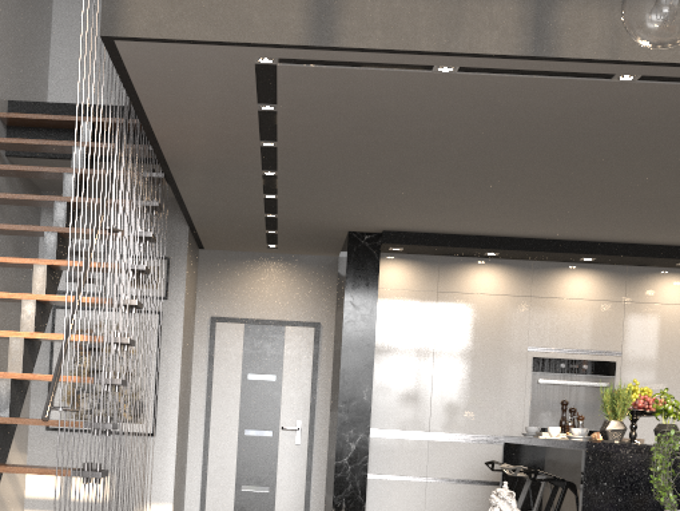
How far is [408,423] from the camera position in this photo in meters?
9.30

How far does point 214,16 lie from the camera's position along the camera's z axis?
4767mm

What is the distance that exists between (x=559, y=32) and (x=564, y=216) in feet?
11.2

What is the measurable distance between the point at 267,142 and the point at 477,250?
317cm

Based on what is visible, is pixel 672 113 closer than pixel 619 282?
Yes

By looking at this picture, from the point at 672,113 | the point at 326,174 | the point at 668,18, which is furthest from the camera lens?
the point at 326,174

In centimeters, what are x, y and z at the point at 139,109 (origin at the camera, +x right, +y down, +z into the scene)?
(-98, -71, 581)

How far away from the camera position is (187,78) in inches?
207

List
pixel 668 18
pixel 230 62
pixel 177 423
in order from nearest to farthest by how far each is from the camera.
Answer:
pixel 668 18 → pixel 230 62 → pixel 177 423

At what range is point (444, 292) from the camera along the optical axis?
31.0 ft

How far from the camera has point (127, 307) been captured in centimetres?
613

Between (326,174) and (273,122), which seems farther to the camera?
(326,174)

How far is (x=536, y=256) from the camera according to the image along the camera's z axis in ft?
30.5

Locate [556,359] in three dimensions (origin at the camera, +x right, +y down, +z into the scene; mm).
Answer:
(1708, 830, 9419)

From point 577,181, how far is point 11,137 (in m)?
3.77

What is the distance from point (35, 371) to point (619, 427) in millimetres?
4765

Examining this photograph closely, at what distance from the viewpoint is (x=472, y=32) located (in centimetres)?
481

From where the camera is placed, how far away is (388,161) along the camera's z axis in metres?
6.72

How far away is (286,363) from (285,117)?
15.7 feet

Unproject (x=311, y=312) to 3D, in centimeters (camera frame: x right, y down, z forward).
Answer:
(-25, 51, 1045)

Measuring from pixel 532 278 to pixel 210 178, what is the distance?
3.21 meters

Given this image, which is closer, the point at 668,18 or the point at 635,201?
the point at 668,18

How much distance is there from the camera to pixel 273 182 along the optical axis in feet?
24.5
